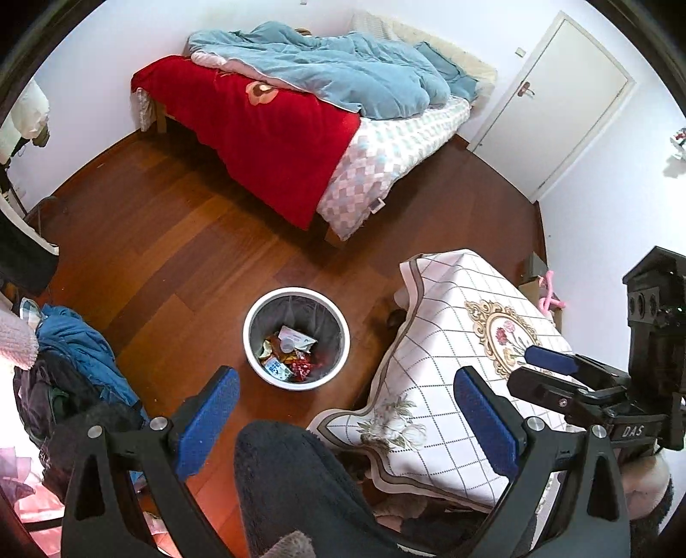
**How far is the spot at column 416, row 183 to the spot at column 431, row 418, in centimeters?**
around 141.5 centimeters

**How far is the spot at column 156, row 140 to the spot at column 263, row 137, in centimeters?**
around 96.1 centimeters

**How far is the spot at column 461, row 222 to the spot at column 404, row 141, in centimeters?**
around 85.4 centimeters

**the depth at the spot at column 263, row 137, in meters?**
around 0.743 meters

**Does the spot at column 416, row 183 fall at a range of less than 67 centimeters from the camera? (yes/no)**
no

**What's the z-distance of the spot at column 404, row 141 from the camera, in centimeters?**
around 75.3 centimeters

